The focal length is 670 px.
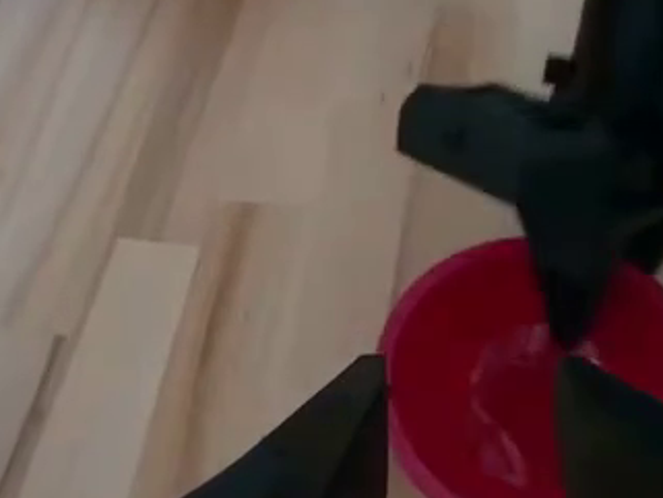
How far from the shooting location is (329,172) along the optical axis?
1.102 ft

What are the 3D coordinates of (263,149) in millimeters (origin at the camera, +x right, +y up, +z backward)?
(-33, 50, -348)

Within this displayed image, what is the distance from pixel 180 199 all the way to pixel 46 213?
0.066m

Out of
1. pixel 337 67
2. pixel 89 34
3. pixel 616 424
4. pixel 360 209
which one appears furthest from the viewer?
pixel 89 34

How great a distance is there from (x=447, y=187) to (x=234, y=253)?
4.17 inches

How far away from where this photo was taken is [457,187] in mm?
322

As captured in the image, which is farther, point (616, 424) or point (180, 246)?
point (180, 246)

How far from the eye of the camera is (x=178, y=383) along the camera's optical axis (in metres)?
0.297

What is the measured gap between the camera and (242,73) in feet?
1.222

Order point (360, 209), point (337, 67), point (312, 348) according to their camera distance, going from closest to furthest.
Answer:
1. point (312, 348)
2. point (360, 209)
3. point (337, 67)

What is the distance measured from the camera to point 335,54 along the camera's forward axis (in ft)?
1.213

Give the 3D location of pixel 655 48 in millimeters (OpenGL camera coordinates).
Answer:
(97, 60, -190)

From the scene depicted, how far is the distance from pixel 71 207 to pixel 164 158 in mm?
50

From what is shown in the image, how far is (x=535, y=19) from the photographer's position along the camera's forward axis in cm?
36.3

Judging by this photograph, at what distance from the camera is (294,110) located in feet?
1.169

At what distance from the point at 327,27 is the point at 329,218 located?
0.400ft

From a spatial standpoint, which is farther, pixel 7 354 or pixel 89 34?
pixel 89 34

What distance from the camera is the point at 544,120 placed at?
6.64 inches

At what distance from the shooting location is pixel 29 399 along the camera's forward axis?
0.997ft

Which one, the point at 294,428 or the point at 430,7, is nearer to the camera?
the point at 294,428

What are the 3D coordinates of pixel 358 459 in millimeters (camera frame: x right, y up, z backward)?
(3, -24, -76)

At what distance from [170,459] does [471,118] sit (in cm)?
19.2

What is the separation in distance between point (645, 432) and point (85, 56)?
38.4cm
